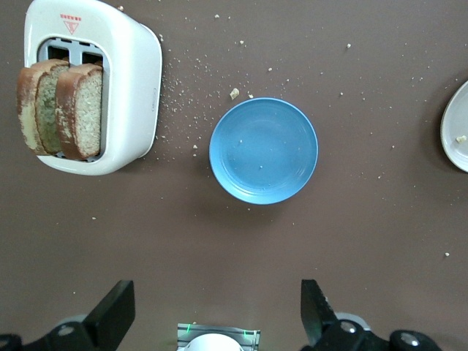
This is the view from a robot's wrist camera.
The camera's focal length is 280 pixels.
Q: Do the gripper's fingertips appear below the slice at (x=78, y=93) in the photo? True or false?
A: True.
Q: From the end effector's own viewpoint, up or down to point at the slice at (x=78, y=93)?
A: Up.
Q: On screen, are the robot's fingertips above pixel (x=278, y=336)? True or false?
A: True.
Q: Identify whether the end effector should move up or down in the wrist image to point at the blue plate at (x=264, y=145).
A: Up.
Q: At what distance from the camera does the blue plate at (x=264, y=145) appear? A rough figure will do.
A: About 53 centimetres.
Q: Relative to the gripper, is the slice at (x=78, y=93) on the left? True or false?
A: True.
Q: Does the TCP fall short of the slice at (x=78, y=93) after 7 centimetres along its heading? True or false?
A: True.
